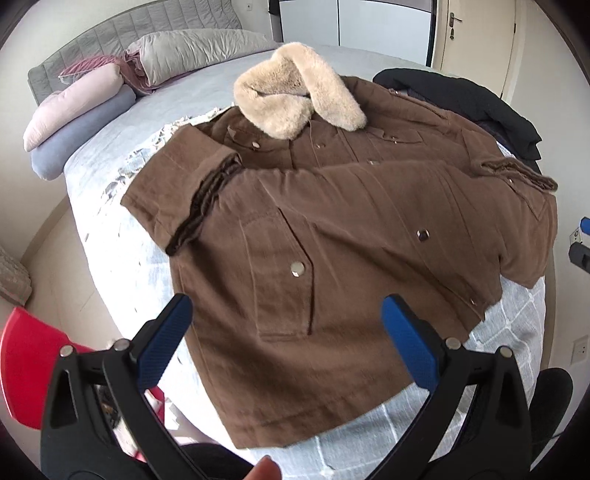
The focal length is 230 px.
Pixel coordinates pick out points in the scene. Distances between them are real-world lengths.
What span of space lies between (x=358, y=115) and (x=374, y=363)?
1.085ft

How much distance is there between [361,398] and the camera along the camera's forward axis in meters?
0.140

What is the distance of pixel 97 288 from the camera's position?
0.234 metres

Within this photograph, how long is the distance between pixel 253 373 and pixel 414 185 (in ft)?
0.724

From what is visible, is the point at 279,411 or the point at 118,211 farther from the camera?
the point at 118,211

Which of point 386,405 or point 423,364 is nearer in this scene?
point 423,364

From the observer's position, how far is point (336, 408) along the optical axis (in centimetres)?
13.7

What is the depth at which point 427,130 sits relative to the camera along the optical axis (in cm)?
34.9

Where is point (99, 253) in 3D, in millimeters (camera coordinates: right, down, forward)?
(-298, 31, 267)

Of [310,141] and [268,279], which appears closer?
[268,279]

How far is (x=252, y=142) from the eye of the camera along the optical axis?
357mm

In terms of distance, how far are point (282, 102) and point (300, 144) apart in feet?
0.299

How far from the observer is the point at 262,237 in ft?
0.762

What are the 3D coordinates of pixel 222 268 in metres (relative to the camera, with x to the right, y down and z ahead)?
(-0.068, 0.036, 0.228)

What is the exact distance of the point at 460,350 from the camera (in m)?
0.057

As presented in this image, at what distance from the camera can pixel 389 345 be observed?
159 mm

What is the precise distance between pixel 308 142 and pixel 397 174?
197mm

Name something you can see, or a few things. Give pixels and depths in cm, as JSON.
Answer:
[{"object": "cream fur collar", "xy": [295, 96], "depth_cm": 36.1}, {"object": "bed", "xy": [110, 258], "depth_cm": 25.9}, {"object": "large brown jacket", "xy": [332, 229], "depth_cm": 22.2}]
